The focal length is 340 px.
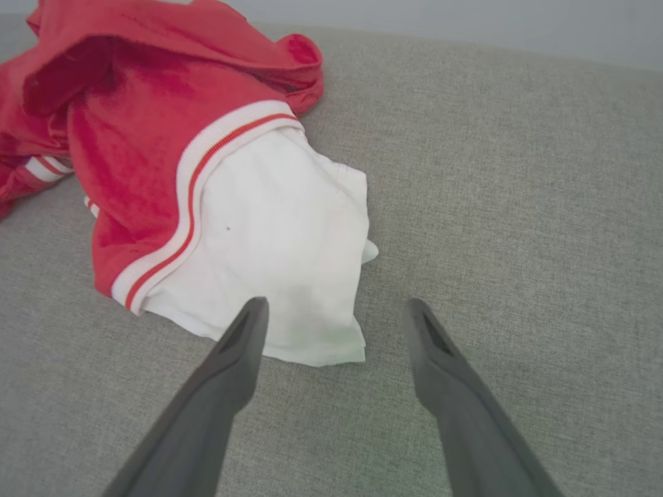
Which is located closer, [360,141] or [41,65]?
[41,65]

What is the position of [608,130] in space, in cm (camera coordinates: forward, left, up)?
(21.6, -17.8, 7.6)

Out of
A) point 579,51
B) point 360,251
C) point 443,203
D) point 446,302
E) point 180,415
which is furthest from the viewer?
point 579,51

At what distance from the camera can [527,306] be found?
0.169 m

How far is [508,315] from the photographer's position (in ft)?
0.552

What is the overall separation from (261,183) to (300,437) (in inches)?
4.58

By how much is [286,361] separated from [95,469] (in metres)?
0.106

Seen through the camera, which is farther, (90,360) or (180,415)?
(90,360)

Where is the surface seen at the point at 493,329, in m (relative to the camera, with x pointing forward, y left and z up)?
(0.166, -0.078, -0.039)

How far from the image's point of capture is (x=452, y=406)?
0.073 metres

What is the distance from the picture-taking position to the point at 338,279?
141 millimetres

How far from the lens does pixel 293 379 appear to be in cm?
16.4

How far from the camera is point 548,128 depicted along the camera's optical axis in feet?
0.714

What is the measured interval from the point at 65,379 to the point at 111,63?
16.3cm

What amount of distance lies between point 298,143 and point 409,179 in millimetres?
72

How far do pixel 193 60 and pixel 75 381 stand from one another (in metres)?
0.173

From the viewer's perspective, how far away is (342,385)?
0.530ft

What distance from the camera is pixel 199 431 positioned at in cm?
6.7

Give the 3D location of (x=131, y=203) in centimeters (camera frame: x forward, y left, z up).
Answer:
(17.4, 10.2, 2.3)

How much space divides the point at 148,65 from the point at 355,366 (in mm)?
177

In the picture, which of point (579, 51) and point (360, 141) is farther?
point (579, 51)

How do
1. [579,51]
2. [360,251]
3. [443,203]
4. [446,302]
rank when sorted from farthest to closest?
[579,51] > [443,203] > [446,302] > [360,251]

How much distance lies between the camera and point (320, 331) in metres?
0.148
